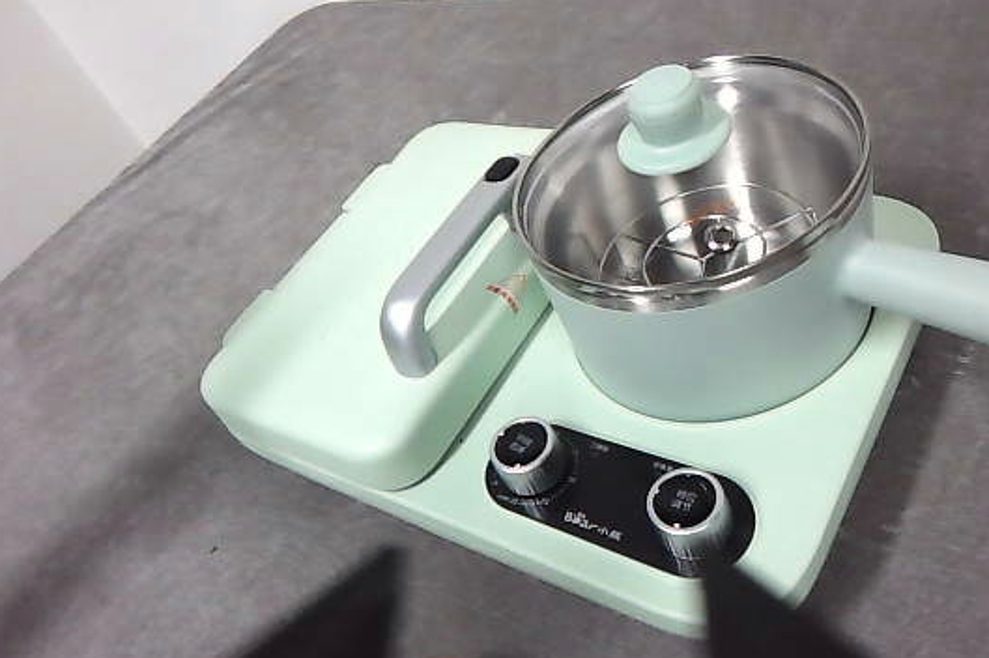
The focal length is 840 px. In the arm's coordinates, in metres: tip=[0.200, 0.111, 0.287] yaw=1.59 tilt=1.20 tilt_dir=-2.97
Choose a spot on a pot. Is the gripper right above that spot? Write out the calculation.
Pot: at (707, 243)
Spot straight below the gripper: below the image
Error right in the image ≈ 0.027 m
Error up in the image ≈ 0.246 m
Image right, in the arm's axes = (cos(yaw), sin(yaw)) = (cos(1.59), sin(1.59)) = (-0.019, 1.000)
Image up, in the arm's axes = (-sin(yaw), cos(yaw)) = (-1.000, -0.019)
Move = error right * image right + error up * image up = 0.027 * (-0.019, 1.000) + 0.246 * (-1.000, -0.019) = (-0.247, 0.022) m
Target = tip + move = (0.200, 0.111) + (-0.247, 0.022) = (-0.047, 0.133) m
Distance to move = sqrt((-0.247)^2 + 0.022^2) = 0.248 m
Lined up (within 0.02 m)? 0.248 >= 0.02, so no
